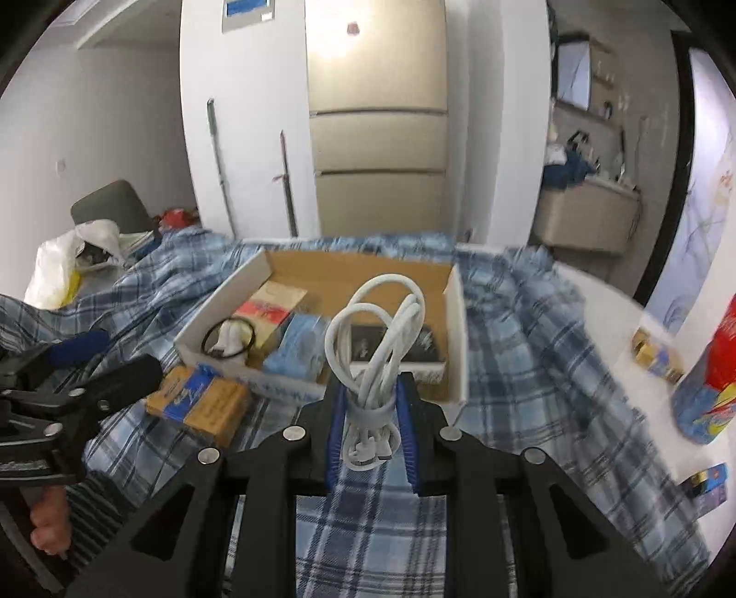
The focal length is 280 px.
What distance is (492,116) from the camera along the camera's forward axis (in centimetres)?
96.4

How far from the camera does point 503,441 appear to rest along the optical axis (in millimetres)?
179

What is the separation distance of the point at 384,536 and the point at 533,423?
0.470ft

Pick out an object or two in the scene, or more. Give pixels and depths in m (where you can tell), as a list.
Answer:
- box [460,331]: 0.221 m
- blue plaid cloth [528,368]: 0.229 m
- bundled white cable [375,349]

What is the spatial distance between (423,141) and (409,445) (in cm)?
108.9

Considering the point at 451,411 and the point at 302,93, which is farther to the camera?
the point at 302,93

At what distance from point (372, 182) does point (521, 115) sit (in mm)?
732

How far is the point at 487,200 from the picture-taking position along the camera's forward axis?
1193 millimetres

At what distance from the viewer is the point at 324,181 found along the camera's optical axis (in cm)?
102.6

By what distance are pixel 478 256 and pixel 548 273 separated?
9.8 centimetres

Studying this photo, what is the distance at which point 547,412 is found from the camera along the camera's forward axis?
0.624 ft

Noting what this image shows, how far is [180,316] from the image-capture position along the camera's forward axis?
0.303m

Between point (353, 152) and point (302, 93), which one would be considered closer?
point (353, 152)

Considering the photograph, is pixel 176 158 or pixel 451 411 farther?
pixel 176 158

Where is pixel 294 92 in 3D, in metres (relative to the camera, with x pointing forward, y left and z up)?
(1.159, 0.391, 1.151)

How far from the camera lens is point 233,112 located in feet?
3.934

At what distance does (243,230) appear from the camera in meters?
1.672

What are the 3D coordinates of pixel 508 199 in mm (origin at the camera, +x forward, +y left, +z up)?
(1109, -648, 492)
